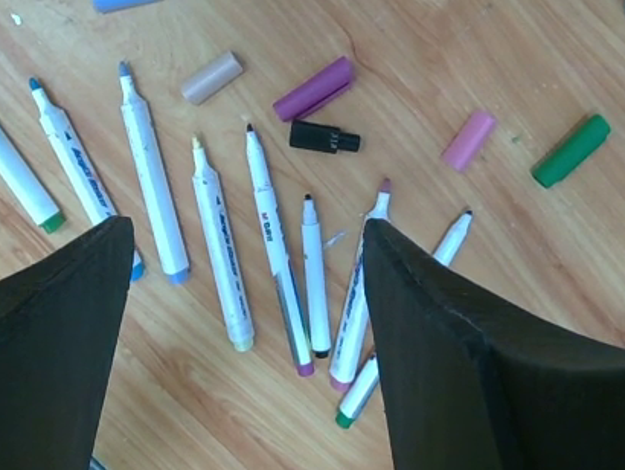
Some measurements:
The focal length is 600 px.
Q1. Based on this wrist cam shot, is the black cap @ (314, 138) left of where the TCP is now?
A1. No.

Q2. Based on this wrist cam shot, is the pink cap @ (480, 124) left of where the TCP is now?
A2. No.

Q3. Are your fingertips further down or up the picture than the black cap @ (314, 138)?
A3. In the picture, the fingertips appear further down.

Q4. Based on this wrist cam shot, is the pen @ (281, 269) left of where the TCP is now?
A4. No.

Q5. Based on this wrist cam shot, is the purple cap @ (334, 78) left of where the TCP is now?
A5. No.

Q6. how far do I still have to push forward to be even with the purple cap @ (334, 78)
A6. 12.9 cm.

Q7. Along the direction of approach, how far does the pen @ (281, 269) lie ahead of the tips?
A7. Roughly 6.8 cm ahead of the tips.

